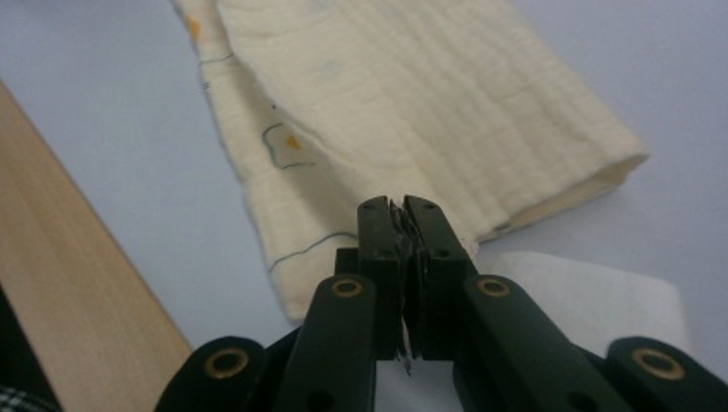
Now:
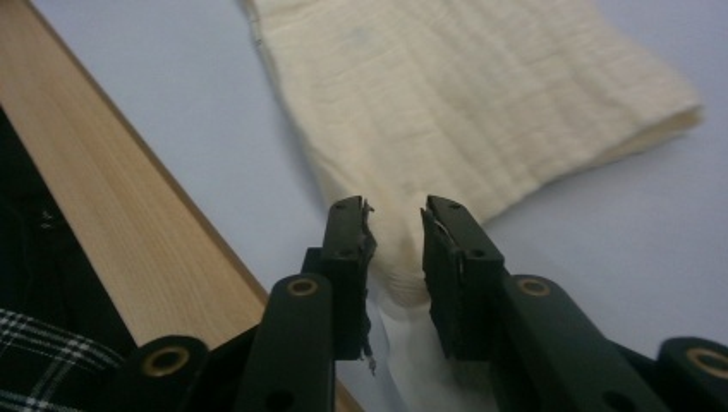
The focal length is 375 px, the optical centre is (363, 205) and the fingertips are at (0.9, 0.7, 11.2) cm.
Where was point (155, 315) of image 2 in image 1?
[85, 375]
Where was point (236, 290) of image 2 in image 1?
[172, 348]
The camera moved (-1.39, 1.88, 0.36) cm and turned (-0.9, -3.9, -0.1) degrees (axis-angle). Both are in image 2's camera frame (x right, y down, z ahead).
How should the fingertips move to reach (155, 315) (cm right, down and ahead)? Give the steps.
Match in image 1: (85, 375)
Lens distortion: small
With the camera's turn undone = (85, 375) rotated by (0.9, 3.9, 0.1) degrees = (124, 360)
Shift in y = 360 − 315 = 45 px
Pixels from centre = 360 − 205 = 155 px
Depth = (focal length × move down − pixels from centre × move ahead) / shift = (375 × 1.88 − 155 × 0.36) / 45 = (705 − 55.8) / 45 = 649.2 / 45 = 14.4 cm
Right of the camera = (x − centre x) × depth / focal length = (155 − 363) × 14.4 / 375 = -8.0 cm
Down from the camera = (y − centre y) × depth / focal length = (315 − 205) × 14.4 / 375 = 4.2 cm
From the fingertips = (right, down, depth) − fingertips = (-8.0, 4.2, 14.4) − (0.9, 0.7, 11.2) = (-8.9, 3.5, 3.2) cm
Between the fingers? no
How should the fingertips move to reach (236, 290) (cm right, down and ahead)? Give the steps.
Match in image 1: (172, 348)
Lens distortion: small
With the camera's turn undone = (172, 348) rotated by (0.9, 3.9, 0.1) degrees = (204, 337)
Shift in y = 337 − 290 = 47 px
Pixels from centre = 337 − 205 = 132 px
Depth = (focal length × move down − pixels from centre × move ahead) / shift = (375 × 1.88 − 132 × 0.36) / 47 = (705 − 47.52) / 47 = 657.48 / 47 = 14.0 cm
Right of the camera = (x − centre x) × depth / focal length = (236 − 363) × 14.0 / 375 = -4.7 cm
Down from the camera = (y − centre y) × depth / focal length = (290 − 205) × 14.0 / 375 = 3.2 cm
From the fingertips = (right, down, depth) − fingertips = (-4.7, 3.2, 14.0) − (0.9, 0.7, 11.2) = (-5.6, 2.5, 2.8) cm
Between the fingers? no
